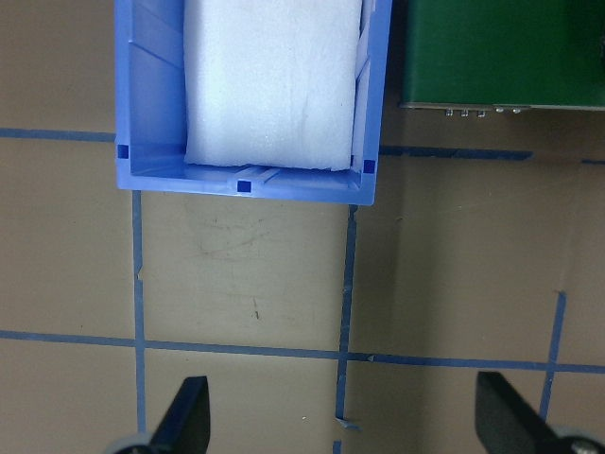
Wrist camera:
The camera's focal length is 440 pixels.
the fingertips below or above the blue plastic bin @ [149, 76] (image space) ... below
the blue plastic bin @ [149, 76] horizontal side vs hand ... left
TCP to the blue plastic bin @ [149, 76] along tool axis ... 21.6 centimeters
